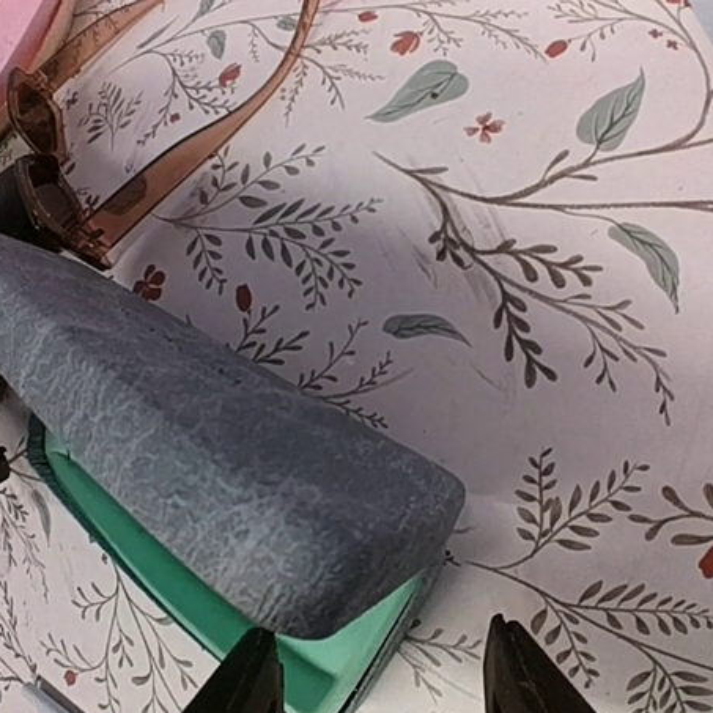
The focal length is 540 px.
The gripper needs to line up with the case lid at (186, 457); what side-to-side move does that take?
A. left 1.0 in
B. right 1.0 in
A
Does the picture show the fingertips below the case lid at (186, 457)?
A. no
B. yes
B
